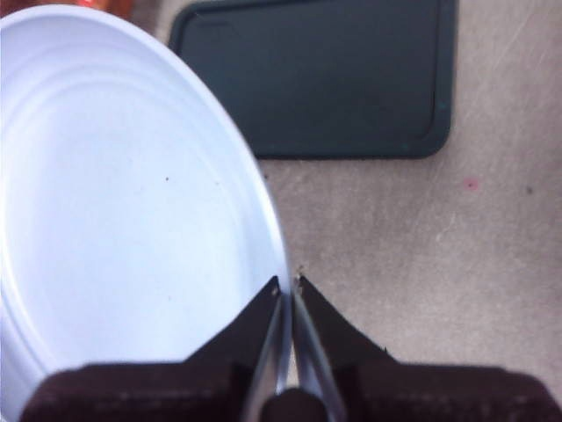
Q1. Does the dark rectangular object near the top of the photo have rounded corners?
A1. Yes, its visible corners are rounded.

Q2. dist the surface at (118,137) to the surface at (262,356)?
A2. roughly 12 centimetres

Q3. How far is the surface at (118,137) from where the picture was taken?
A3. roughly 16 centimetres

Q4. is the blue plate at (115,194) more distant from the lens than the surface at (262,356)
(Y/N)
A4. Y

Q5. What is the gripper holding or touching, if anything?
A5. The gripper is holding the rim of a pale, round plate or shallow dish.

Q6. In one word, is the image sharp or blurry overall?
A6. Blurry

